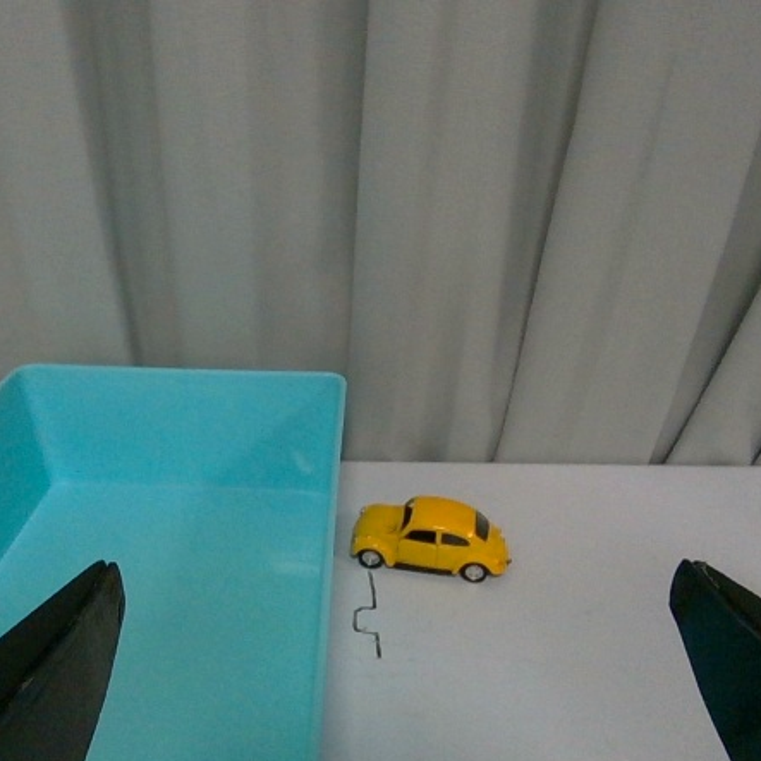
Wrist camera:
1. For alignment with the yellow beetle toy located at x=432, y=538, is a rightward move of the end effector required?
yes
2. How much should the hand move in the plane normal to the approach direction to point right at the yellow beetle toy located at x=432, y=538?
right by 6.1 centimeters, down by 22.2 centimeters
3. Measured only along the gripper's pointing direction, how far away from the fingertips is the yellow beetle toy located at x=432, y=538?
27.5 centimeters
